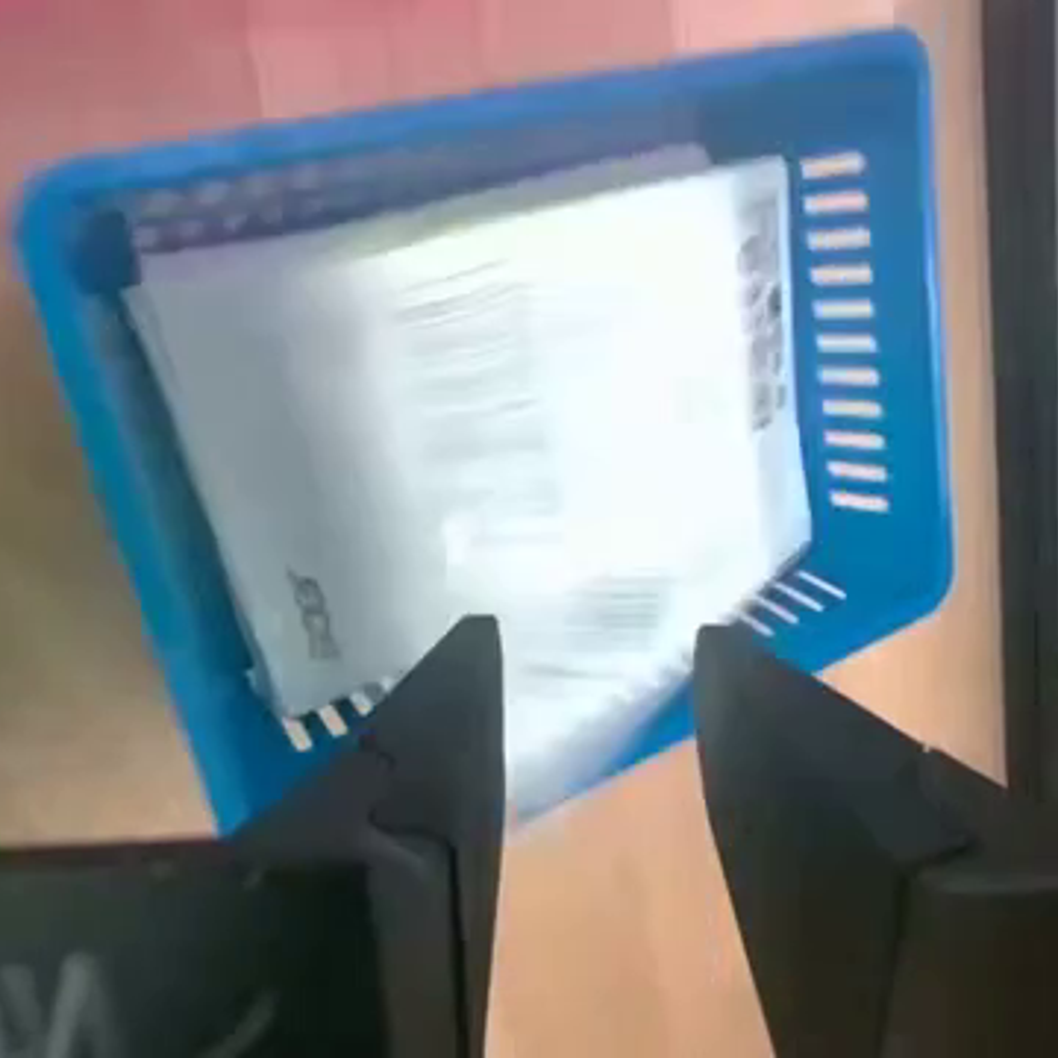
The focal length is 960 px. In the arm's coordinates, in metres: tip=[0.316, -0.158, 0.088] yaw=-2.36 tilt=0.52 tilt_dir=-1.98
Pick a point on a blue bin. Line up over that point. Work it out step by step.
Blue bin: at (871, 354)
Where the gripper would land: (393, 574)
Error right in the picture: about 0.100 m
Error up in the picture: about 0.039 m
Picture right, in the arm's axes = (cos(yaw), sin(yaw)) = (cos(-2.36), sin(-2.36)) = (-0.710, -0.704)
Picture up, in the arm's axes = (-sin(yaw), cos(yaw)) = (0.704, -0.710)
Move = error right * picture right + error up * picture up = 0.100 * (-0.710, -0.704) + 0.039 * (0.704, -0.710) = (-0.044, -0.098) m
Goal = tip + move = (0.316, -0.158) + (-0.044, -0.098) = (0.272, -0.256) m
Length of the move = sqrt((-0.044)^2 + (-0.098)^2) = 0.107 m
Lined up already (within 0.02 m)? 0.107 >= 0.02, so no
